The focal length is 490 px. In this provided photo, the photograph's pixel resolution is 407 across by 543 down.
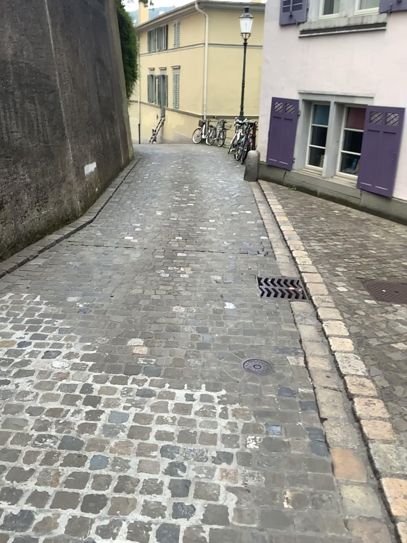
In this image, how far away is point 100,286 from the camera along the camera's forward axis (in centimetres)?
383

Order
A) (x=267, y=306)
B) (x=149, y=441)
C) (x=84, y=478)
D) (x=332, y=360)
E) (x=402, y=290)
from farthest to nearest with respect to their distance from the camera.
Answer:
1. (x=402, y=290)
2. (x=267, y=306)
3. (x=332, y=360)
4. (x=149, y=441)
5. (x=84, y=478)

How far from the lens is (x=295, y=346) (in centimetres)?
304

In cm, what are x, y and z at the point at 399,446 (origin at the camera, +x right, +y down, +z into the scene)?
(85, 76, 215)

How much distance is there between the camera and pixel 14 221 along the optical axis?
437cm

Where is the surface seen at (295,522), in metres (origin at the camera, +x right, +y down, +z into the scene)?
(0.33, 0.90, 1.78)

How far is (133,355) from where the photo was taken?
2.85m

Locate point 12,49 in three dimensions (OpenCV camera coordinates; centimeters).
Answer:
(-166, -193, 422)

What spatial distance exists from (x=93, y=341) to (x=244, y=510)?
148 centimetres

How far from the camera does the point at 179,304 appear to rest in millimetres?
3572

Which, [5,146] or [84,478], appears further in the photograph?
[5,146]

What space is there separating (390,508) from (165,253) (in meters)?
3.20

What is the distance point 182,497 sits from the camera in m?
1.87

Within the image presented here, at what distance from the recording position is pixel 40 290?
12.1ft

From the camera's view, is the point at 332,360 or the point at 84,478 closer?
the point at 84,478

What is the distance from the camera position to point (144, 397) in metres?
2.46

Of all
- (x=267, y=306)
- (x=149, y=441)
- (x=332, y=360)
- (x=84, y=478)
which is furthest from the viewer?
(x=267, y=306)

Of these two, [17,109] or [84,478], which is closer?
[84,478]

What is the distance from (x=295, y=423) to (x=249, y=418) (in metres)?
0.22

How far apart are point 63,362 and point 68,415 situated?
493mm

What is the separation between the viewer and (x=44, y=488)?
6.13ft

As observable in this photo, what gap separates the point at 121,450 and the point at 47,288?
195cm

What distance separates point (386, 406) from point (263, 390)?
0.61 metres
